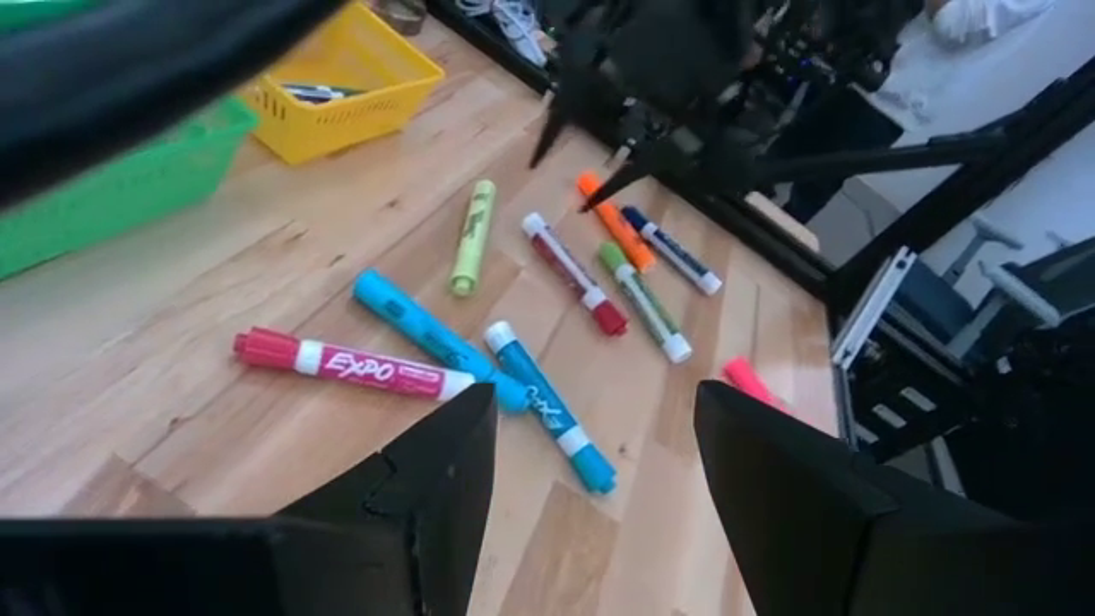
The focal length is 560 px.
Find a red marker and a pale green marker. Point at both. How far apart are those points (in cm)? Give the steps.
Red marker: pixel (609, 319), depth ≈ 41.7 cm
Pale green marker: pixel (476, 223), depth ≈ 40.3 cm
Difference in the image plane ≈ 12.1 cm
Depth difference = 41.7 - 40.3 = 1.4 cm
Total distance = √(difference in the image plane² + depth difference²) = √(12.1² + 1.4²) = 12.2 cm
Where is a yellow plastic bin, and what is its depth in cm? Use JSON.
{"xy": [355, 57], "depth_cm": 45.5}
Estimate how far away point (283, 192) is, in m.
0.352
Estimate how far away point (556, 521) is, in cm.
30.0
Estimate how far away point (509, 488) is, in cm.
29.8
